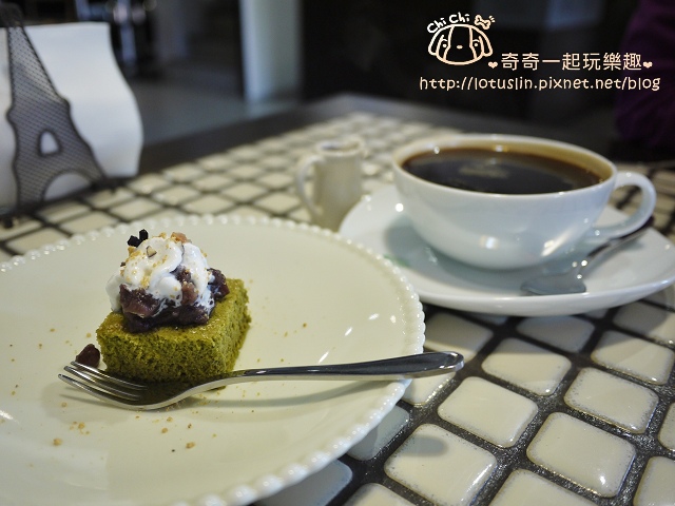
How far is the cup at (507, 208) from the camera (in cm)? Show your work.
Endpoints: (400, 200), (655, 200)
True span ≈ 12.4 cm
Span in pixels = 655 − 400 = 255 px
Focal length ≈ 550 px
Depth = focal length × true span / span in pixels = 550 × 12.4 / 255 = 26.7 cm
